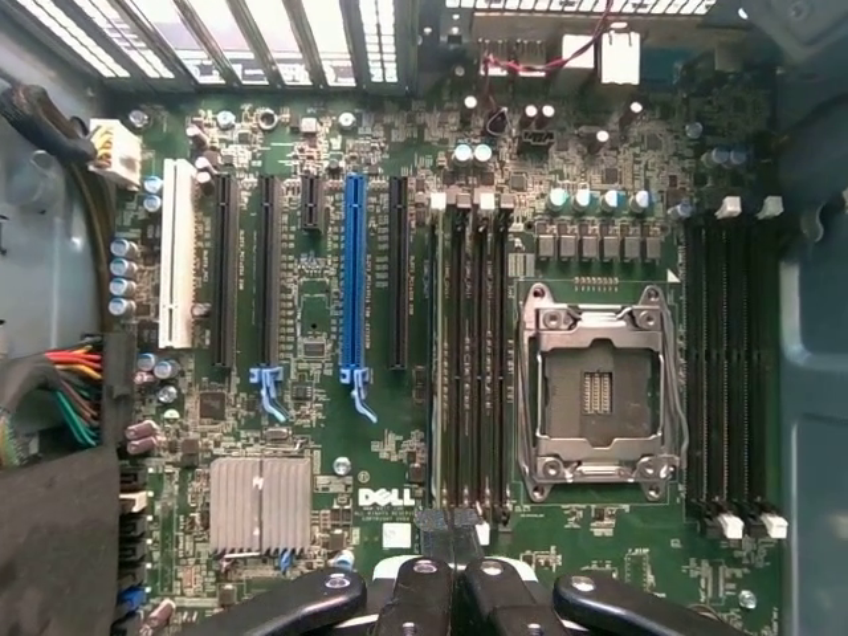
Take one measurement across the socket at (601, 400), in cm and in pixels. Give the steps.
Actual span: about 8.4 cm
Opposite edges: (600, 306), (602, 483)
Span in the image = sqrt((602 - 600)^2 + (483 - 306)^2) = 177 px
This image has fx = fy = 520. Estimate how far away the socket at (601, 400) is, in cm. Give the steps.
Distance from the camera = focal length * actual span / span in the image = 520 * 8.4 / 177 = 24.7 cm
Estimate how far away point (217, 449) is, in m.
0.246
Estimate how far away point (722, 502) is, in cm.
24.2
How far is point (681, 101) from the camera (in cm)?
25.8
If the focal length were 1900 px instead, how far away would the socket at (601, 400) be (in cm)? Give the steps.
Distance from the camera = focal length * actual span / span in the image = 1900 * 8.4 / 177 = 90.2 cm
